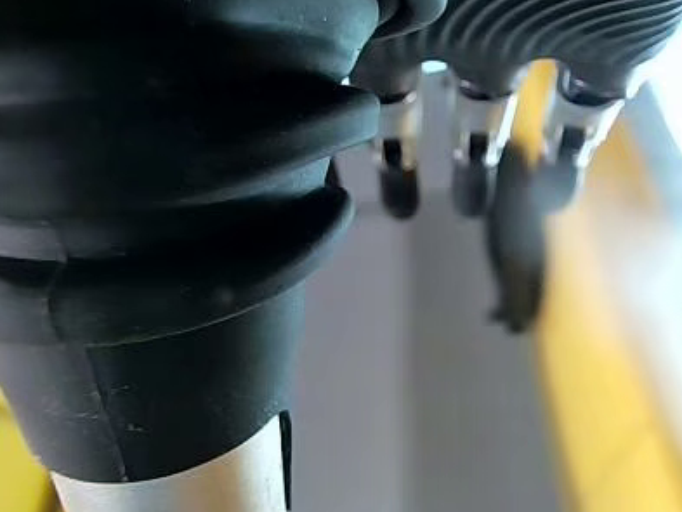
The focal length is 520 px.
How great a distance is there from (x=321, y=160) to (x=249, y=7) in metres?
0.023

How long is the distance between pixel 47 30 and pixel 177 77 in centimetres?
1.1

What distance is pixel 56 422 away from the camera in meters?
0.075

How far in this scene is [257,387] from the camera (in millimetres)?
80

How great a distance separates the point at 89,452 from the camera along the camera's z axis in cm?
7.7

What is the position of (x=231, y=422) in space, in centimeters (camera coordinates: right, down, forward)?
(-1.6, 2.5, 8.0)

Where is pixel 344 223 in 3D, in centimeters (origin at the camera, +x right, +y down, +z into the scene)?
(0.1, -0.5, 7.8)

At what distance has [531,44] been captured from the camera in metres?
0.095

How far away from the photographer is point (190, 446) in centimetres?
7.9

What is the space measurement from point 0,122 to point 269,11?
1.09 inches

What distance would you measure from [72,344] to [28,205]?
1.9 centimetres

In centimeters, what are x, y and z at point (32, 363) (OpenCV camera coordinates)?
(-3.8, 1.3, 7.0)

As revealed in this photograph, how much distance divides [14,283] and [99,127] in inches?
0.86

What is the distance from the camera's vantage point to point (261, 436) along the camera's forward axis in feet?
0.279

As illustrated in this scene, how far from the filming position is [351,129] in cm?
7.0

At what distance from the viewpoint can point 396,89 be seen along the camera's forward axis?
0.130 meters

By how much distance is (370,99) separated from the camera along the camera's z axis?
0.074 meters
